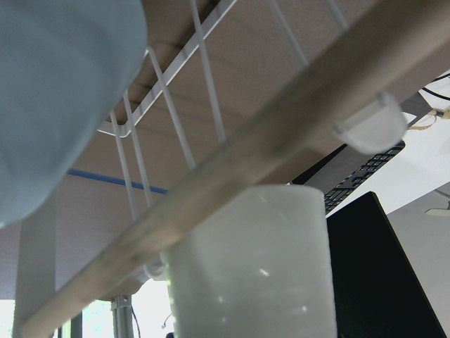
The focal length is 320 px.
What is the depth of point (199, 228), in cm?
10.1
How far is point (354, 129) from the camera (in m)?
0.107
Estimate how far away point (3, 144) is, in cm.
6.5
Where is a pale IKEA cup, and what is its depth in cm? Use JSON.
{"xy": [249, 274], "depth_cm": 9.5}
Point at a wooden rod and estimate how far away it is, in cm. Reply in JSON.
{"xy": [389, 41], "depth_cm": 5.7}
